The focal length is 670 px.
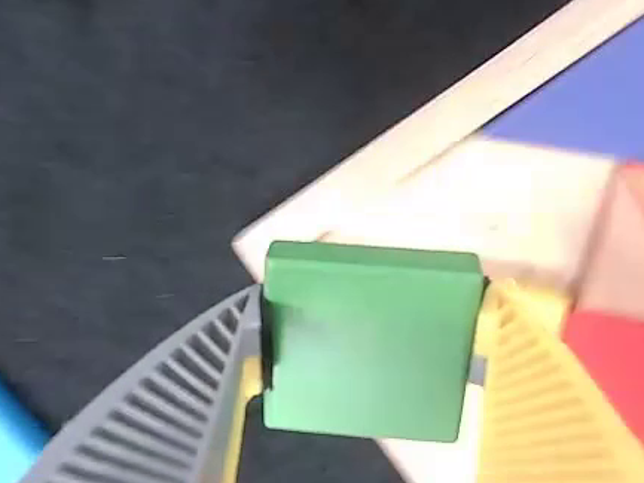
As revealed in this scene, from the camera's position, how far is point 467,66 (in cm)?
15.3

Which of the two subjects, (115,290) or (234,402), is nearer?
(234,402)

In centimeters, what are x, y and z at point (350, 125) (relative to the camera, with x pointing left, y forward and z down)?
(-0.7, 16.0, -2.8)

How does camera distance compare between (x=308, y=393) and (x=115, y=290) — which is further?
(x=115, y=290)

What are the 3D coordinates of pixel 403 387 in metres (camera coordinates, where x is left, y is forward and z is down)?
(-0.015, 0.126, 0.027)

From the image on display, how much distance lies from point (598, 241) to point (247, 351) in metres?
0.095

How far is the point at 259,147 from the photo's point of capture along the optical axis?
0.163 m

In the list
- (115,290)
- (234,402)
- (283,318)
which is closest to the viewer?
(234,402)

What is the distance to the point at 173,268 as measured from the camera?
174mm

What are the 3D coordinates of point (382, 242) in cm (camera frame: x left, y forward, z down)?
(-1.5, 16.7, 0.0)

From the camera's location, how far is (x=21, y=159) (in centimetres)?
16.8

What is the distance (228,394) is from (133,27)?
0.095m

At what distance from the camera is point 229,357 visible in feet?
0.351

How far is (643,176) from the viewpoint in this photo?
0.509 feet

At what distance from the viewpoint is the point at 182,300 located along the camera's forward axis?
0.582 feet

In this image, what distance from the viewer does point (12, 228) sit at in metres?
0.174

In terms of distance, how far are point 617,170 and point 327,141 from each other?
0.068 m

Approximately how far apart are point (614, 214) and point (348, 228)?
0.063 meters

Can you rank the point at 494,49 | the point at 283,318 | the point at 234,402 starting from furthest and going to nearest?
the point at 494,49 > the point at 283,318 > the point at 234,402

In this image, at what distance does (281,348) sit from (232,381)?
2.4cm

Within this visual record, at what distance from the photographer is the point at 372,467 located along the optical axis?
0.623 feet

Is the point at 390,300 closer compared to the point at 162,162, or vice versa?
the point at 390,300
